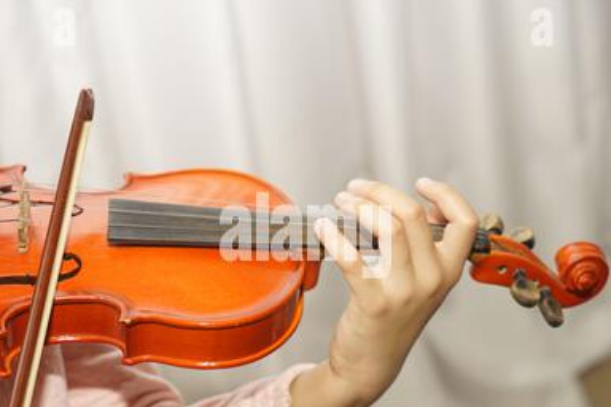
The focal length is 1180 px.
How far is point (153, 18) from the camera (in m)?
1.033
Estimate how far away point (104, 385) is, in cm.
81.8
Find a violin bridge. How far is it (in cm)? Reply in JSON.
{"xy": [24, 221], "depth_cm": 74.9}
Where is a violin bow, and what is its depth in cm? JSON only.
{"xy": [43, 293], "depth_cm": 67.7}
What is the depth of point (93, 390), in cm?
81.2
